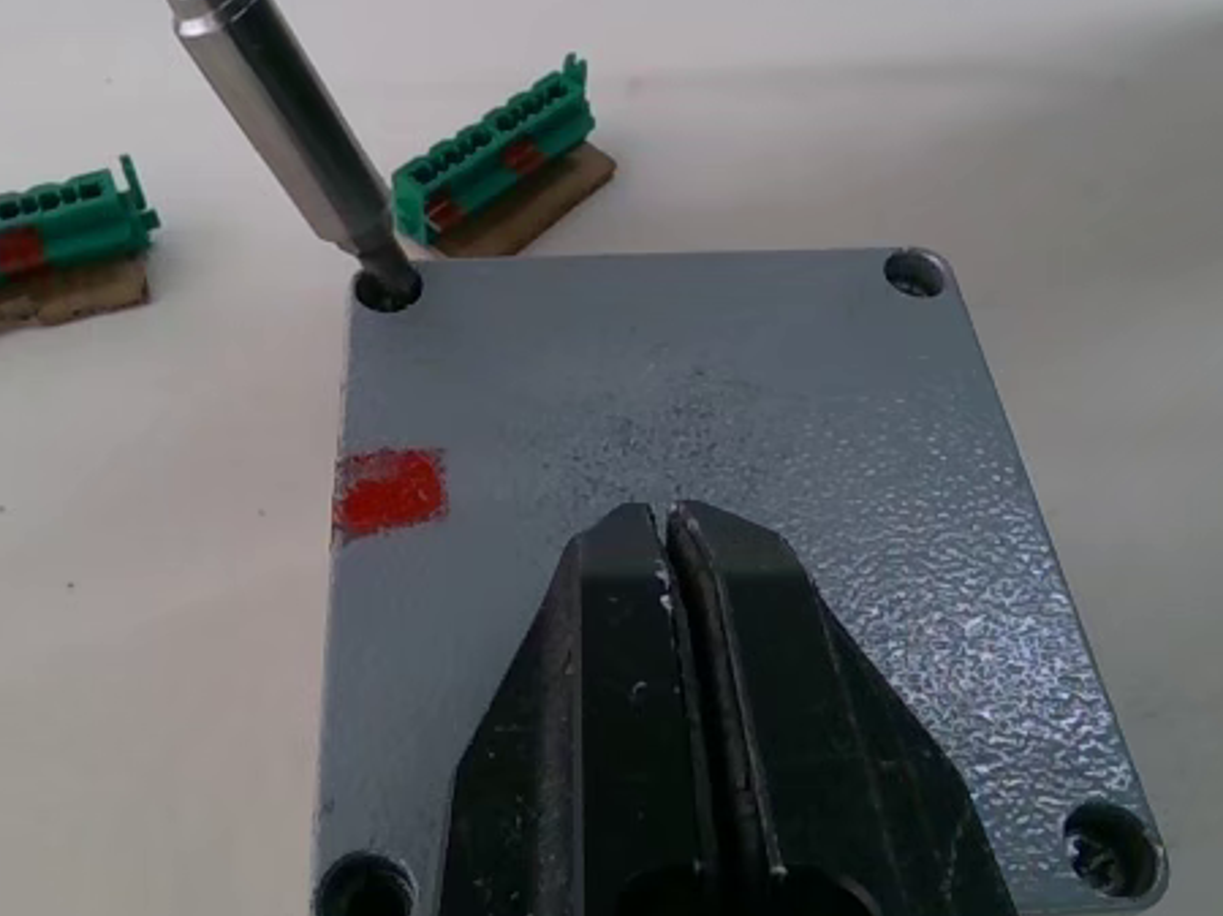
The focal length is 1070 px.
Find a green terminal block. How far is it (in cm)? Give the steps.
Pixel: (539, 123)
Edges: (477, 123), (518, 184)
Size in the image = sqrt((518 - 477)^2 + (184 - 123)^2) = 73 px
Physical size: about 1.3 cm
Depth = focal length * physical size / size in the image = 1070 * 1.3 / 73 = 19.1 cm
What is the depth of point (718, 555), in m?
0.089
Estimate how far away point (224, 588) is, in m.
0.153
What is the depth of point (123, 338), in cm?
18.4
